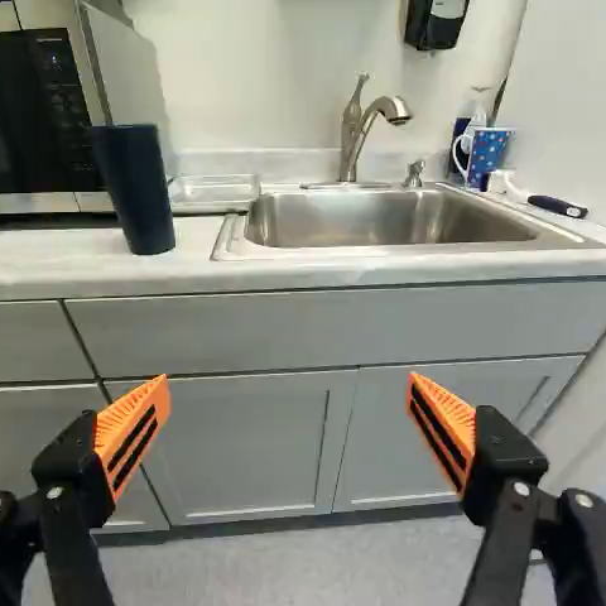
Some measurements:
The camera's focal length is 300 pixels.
Q: Not the length, the width: how wide is the dark cup located at (126, 150)? [mm] Just the number.
A: 75
Q: I want to know how far the blue patterned mug is from the camera. [mm] Just the number.
A: 764
Q: Need to know the nearer one: the dark cup located at (126, 150) or the brushed-metal faucet located at (393, 107).
A: dark cup
